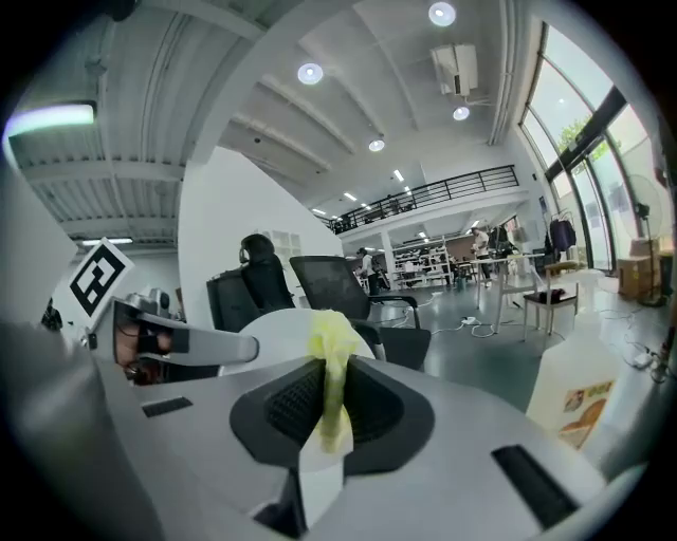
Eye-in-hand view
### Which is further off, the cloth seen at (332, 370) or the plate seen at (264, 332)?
plate

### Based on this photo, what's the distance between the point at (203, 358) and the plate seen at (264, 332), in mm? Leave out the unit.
62

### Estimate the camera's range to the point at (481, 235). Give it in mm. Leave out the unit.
3144

